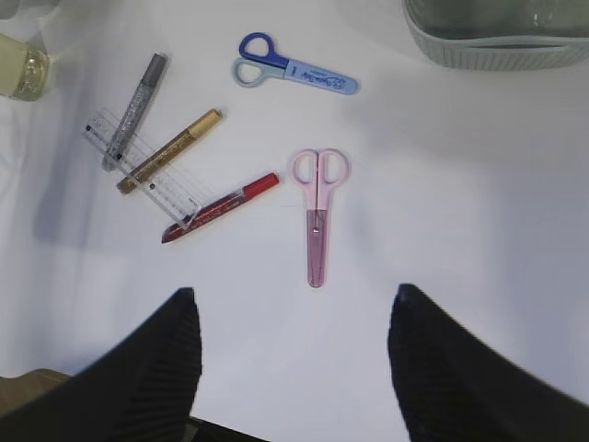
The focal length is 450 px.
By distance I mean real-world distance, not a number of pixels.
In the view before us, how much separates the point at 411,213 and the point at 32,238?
1.355 feet

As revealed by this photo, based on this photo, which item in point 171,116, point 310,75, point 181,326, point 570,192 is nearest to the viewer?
point 181,326

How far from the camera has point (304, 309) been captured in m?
0.407

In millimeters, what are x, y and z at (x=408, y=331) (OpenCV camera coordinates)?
(25, 29, 103)

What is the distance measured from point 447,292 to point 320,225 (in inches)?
4.70

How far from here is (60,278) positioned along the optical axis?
1.619 feet

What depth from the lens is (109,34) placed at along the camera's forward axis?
0.492 m

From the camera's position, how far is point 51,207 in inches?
19.80

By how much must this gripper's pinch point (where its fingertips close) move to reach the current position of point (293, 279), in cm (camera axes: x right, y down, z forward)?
(-0.2, 4.4, 29.1)

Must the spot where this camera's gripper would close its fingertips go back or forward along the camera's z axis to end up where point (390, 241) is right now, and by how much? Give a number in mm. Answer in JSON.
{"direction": "forward", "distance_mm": 266}

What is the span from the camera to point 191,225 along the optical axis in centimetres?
43.4

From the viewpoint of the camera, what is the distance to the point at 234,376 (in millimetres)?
424

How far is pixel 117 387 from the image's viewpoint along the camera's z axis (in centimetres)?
7.4

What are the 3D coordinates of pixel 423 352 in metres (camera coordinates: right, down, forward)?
(0.026, 0.031, 0.093)

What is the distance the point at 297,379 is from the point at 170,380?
335 mm

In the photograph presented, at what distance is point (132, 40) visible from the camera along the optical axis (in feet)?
1.584

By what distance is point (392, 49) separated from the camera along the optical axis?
0.397 m

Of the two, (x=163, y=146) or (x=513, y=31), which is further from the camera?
(x=163, y=146)

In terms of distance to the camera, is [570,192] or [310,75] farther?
[310,75]

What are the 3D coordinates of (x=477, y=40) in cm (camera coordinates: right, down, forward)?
(11.8, -10.7, 29.8)

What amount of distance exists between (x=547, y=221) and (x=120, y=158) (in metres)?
0.396

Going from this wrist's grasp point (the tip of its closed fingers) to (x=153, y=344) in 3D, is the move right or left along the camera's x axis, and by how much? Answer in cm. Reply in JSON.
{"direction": "left", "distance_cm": 2.6}

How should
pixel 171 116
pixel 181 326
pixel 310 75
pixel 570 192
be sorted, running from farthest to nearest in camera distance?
pixel 171 116, pixel 310 75, pixel 570 192, pixel 181 326

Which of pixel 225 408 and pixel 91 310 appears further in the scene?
pixel 91 310

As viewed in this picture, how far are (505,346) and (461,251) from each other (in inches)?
3.12

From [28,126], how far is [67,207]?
11.0 centimetres

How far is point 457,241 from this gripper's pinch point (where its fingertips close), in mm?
283
